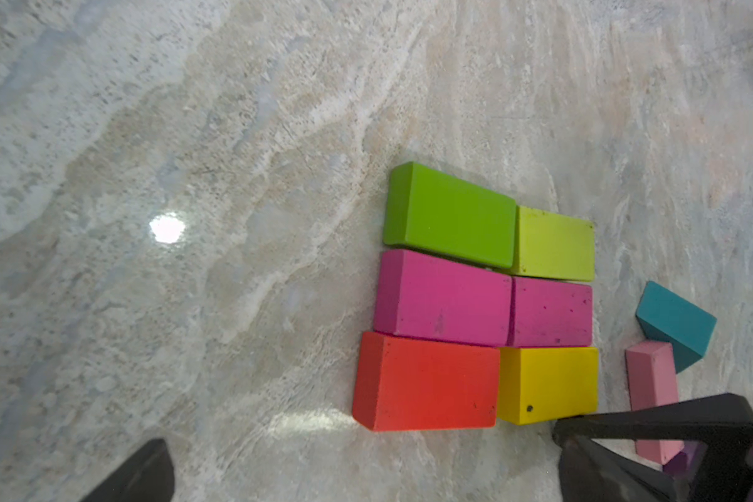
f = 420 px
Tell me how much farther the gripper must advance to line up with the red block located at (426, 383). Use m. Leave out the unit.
0.049

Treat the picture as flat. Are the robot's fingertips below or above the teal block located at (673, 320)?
below

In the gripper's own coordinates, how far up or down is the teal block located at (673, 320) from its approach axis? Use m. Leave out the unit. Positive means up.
-0.086

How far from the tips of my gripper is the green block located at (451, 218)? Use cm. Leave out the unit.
9.3

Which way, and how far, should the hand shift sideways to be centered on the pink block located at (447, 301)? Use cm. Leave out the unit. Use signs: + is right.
3.0

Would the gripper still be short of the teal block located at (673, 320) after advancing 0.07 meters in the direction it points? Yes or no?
yes

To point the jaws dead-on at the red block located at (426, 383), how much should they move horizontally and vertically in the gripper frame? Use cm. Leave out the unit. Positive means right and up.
[2.1, -3.3]

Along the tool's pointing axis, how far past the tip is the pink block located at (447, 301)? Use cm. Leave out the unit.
6.9

